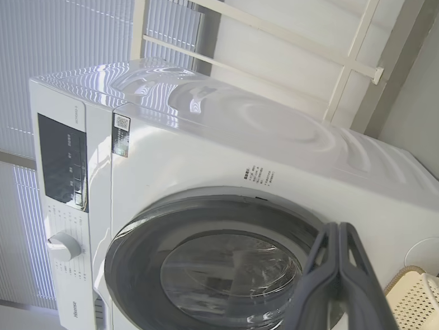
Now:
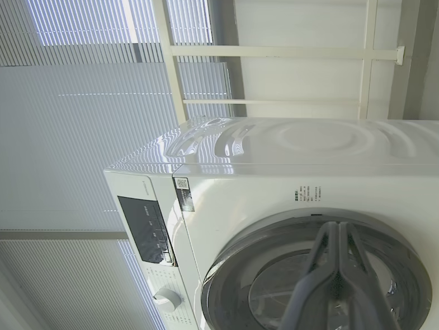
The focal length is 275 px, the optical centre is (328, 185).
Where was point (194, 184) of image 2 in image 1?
[134, 127]
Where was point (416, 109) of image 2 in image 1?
[378, 130]
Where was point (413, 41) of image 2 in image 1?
[393, 67]
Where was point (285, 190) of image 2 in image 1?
[235, 164]
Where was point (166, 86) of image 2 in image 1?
[128, 13]
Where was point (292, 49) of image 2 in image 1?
[279, 28]
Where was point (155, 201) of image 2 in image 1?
[83, 133]
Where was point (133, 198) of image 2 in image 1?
[57, 121]
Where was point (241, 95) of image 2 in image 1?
[210, 53]
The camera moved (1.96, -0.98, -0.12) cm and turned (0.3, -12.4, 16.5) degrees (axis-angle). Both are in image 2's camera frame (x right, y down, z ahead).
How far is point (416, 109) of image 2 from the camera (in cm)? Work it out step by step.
Same point in image 1: (378, 130)
Lens distortion: small
Without the rotation = (378, 130) rotated by (-0.3, 12.4, -16.5) degrees = (423, 107)
Parallax in x = 423 − 416 = 7 px, too small to triangulate
Depth ≈ 104.8 cm
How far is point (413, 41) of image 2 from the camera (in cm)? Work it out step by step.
Same point in image 1: (393, 67)
Lens distortion: small
Without the rotation = (393, 67) rotated by (-0.3, 12.4, -16.5) degrees = (419, 38)
Parallax in x = 419 − 413 = 6 px, too small to triangulate
Depth ≈ 96.0 cm
